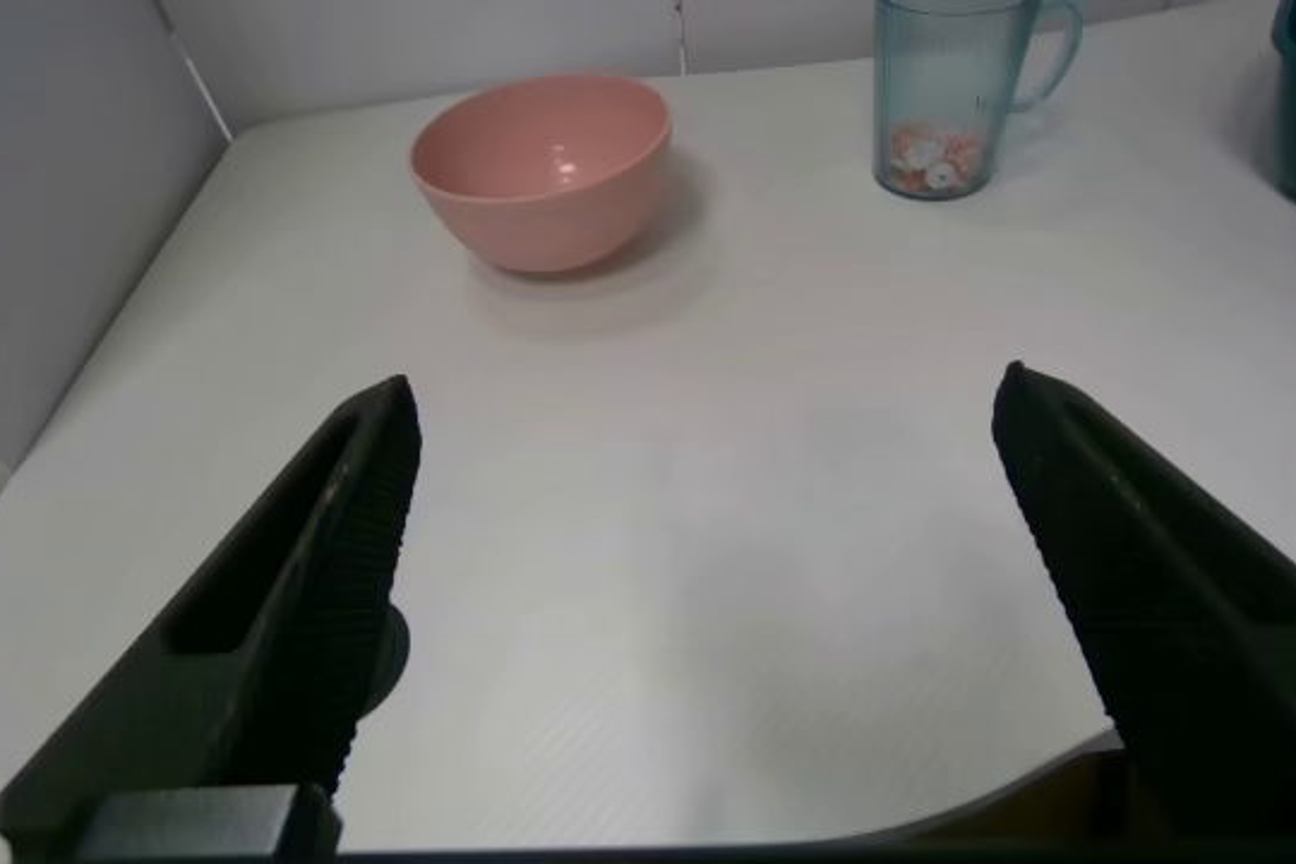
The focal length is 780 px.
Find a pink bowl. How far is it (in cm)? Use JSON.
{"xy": [541, 157], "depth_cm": 49.9}
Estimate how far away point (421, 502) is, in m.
0.350
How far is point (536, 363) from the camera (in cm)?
40.6
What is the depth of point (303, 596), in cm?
8.1
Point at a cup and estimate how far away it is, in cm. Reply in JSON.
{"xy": [951, 44], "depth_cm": 39.1}
